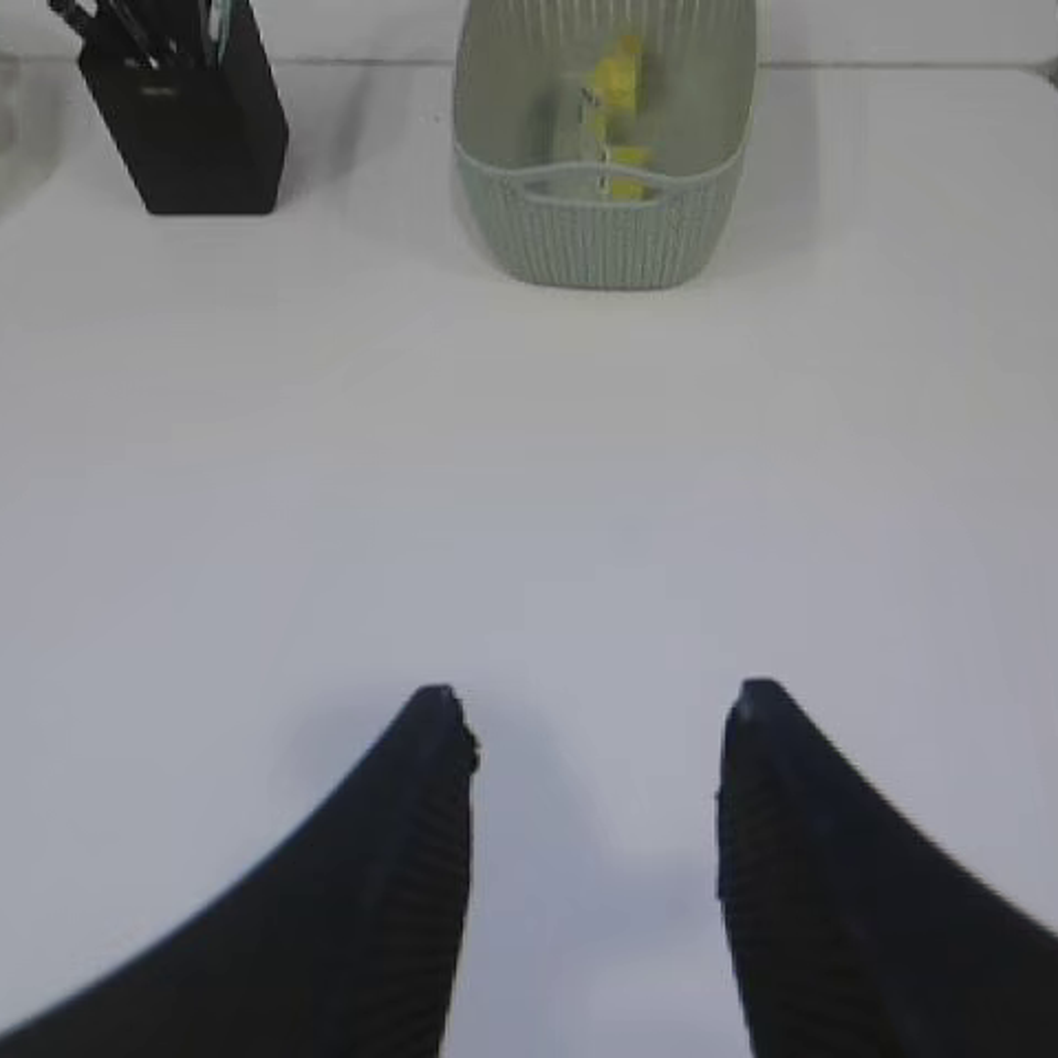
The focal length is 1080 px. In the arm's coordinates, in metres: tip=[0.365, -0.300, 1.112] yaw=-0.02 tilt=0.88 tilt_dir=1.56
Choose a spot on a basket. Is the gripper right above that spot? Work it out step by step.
Basket: pixel (600, 208)
Going straight down, the gripper lands at: (594, 930)
Gap right in the picture ~ 0.010 m
Gap up in the picture ~ 0.324 m
Picture right, in the arm's axes = (cos(yaw), sin(yaw)) = (cos(-0.02), sin(-0.02)) = (1.000, -0.020)
Picture up, in the arm's axes = (-sin(yaw), cos(yaw)) = (0.020, 1.000)
Move = gap right * picture right + gap up * picture up = 0.010 * (1.000, -0.020) + 0.324 * (0.020, 1.000) = (0.016, 0.324) m
Goal = tip + move = (0.365, -0.300) + (0.016, 0.324) = (0.381, 0.024) m
Distance to move = sqrt(0.016**2 + 0.324**2) = 0.324 m
Lined up (within 0.02 m)? 0.324 >= 0.02, so no
